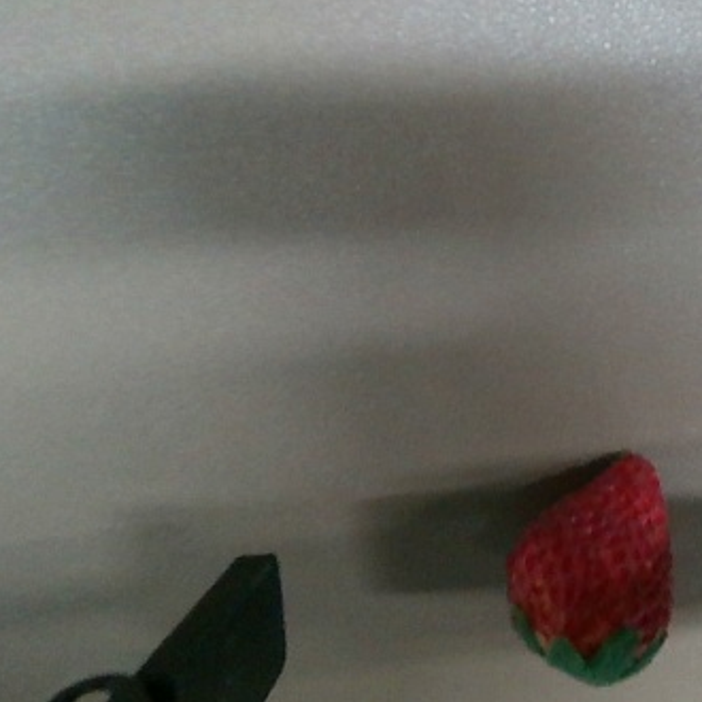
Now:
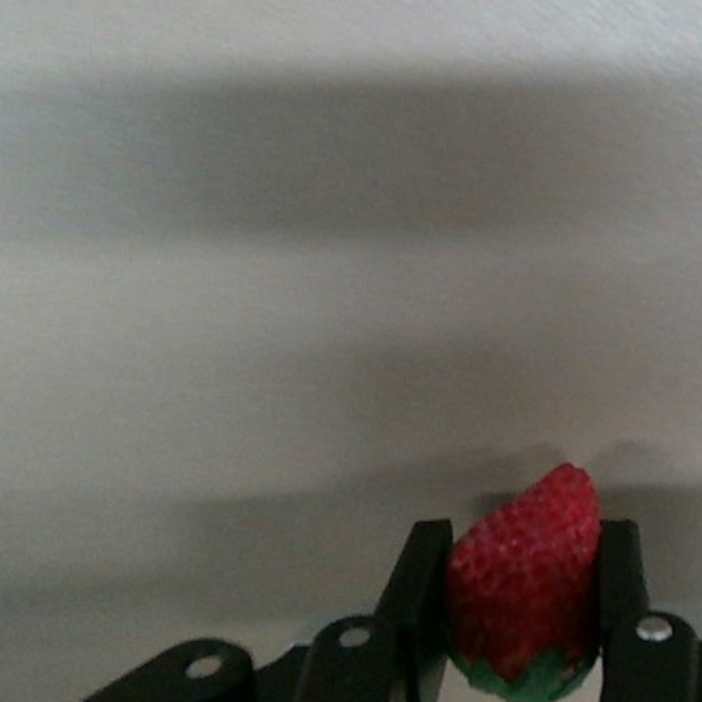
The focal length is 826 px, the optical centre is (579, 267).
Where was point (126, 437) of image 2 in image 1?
[51, 440]
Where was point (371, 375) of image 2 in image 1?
[300, 351]
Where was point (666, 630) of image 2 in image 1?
on the gripper
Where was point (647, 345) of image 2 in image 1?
[586, 294]
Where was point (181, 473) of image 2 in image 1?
[114, 473]
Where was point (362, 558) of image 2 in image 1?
[313, 545]
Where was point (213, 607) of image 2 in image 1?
[164, 610]
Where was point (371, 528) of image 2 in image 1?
[319, 513]
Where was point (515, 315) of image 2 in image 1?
[445, 275]
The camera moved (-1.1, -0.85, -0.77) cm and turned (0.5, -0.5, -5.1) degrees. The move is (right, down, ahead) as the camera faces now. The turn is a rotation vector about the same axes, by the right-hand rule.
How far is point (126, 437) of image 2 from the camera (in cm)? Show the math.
Match in image 1: (51, 440)
Lens distortion: small
Corrected for the turn = (51, 440) rotated by (-0.5, 0.5, 5.1) degrees = (47, 399)
Shift in x = 47 - 126 = -79 px
Pixels from centre = 47 - 579 = -532 px
Depth = (focal length · move right - pixels from centre · move ahead) / shift = (826 · (-1.1) - (-532) · (-0.77)) / (-79) = (-908.6 - 409.64) / (-79) = -1318.24 / (-79) = 16.7 cm
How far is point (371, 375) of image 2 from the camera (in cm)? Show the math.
Match in image 1: (300, 351)
Lens distortion: small
Corrected for the turn = (300, 351) rotated by (-0.5, 0.5, 5.1) degrees = (301, 333)
Shift in x = 301 - 371 = -70 px
Pixels from centre = 301 - 579 = -278 px
Depth = (focal length · move right - pixels from centre · move ahead) / shift = (826 · (-1.1) - (-278) · (-0.77)) / (-70) = (-908.6 - 214.06) / (-70) = -1122.66 / (-70) = 16.0 cm
